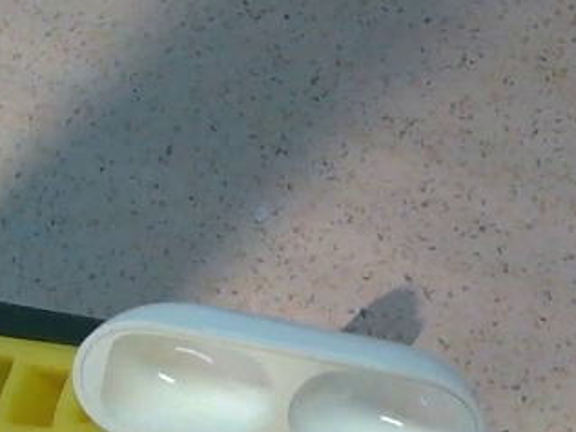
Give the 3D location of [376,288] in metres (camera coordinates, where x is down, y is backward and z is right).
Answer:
(0.034, -0.330, 0.041)

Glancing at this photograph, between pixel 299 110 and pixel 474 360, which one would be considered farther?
pixel 299 110

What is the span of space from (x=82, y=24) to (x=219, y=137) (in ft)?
0.373

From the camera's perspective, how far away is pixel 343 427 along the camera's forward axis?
104 millimetres

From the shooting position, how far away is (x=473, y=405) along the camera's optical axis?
9.8cm

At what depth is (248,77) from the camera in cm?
37.5

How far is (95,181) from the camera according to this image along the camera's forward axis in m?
0.402

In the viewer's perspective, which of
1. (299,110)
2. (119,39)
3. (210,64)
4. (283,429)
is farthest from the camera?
(119,39)

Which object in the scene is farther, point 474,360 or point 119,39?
point 119,39

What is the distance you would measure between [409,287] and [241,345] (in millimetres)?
231

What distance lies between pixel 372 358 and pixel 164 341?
0.097ft

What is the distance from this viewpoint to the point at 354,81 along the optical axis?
35.2 centimetres

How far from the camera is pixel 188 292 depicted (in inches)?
14.50

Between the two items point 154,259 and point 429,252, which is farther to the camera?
point 154,259

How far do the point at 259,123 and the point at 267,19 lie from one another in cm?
5.5

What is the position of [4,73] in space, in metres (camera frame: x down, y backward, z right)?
(-0.081, -0.439, -0.160)

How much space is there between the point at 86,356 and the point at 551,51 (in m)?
0.274

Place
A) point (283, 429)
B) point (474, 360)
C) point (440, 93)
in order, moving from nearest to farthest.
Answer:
point (283, 429), point (474, 360), point (440, 93)

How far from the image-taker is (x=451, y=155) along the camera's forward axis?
0.326m

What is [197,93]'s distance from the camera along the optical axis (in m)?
0.386

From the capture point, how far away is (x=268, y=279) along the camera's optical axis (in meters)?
0.352

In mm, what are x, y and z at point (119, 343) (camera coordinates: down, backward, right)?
(18, -105, -23)

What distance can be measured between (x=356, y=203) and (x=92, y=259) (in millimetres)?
148
